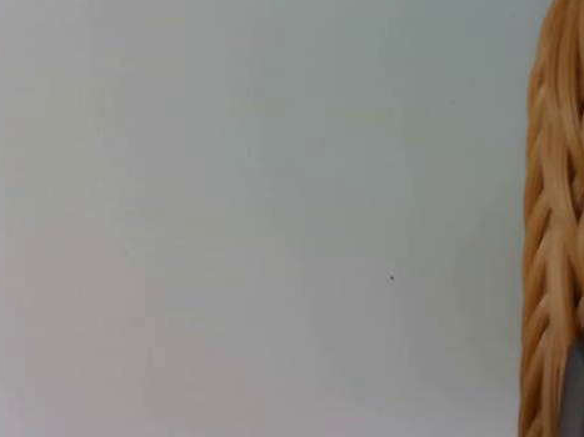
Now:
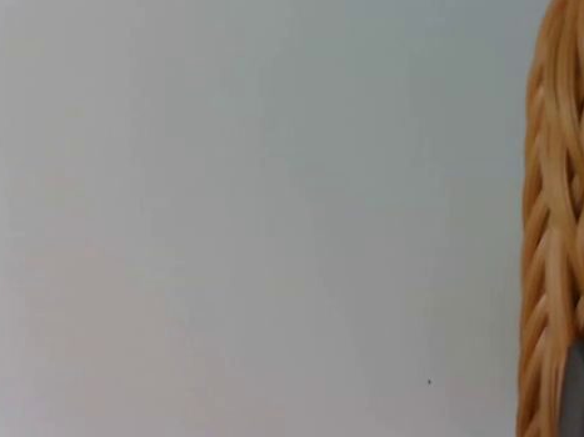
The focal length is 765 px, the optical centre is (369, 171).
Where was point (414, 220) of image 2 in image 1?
[373, 105]
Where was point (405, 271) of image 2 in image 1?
[364, 159]
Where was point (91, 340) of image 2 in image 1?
[27, 232]
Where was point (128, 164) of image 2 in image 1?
[55, 42]
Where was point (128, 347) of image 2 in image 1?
[67, 240]
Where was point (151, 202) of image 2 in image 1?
[85, 85]
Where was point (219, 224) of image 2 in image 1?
[161, 109]
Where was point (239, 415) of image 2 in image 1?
[192, 307]
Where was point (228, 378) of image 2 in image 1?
[178, 271]
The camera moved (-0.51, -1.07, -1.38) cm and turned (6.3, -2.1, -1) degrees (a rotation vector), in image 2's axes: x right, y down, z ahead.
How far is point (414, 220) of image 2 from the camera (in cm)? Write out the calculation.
Match in image 1: (373, 105)
Lens distortion: small
Without the rotation = (373, 105) rotated by (-6.3, 2.1, 1) degrees = (401, 190)
Shift in y = 190 - 220 = -30 px
Pixels from centre = 190 - 171 = 19 px
Depth = (focal length · move down - pixels from centre · move ahead) / shift = (765 · (-1.07) - 19 · (-1.38)) / (-30) = (-818.55 - (-26.22)) / (-30) = -792.33 / (-30) = 26.4 cm
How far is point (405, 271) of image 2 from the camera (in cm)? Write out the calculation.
Match in image 1: (364, 159)
Lens distortion: small
Without the rotation = (364, 159) rotated by (-6.3, 2.1, 1) degrees = (392, 244)
Shift in y = 244 - 271 = -27 px
Pixels from centre = 244 - 171 = 73 px
Depth = (focal length · move down - pixels from centre · move ahead) / shift = (765 · (-1.07) - 73 · (-1.38)) / (-27) = (-818.55 - (-100.74)) / (-27) = -717.81 / (-27) = 26.6 cm
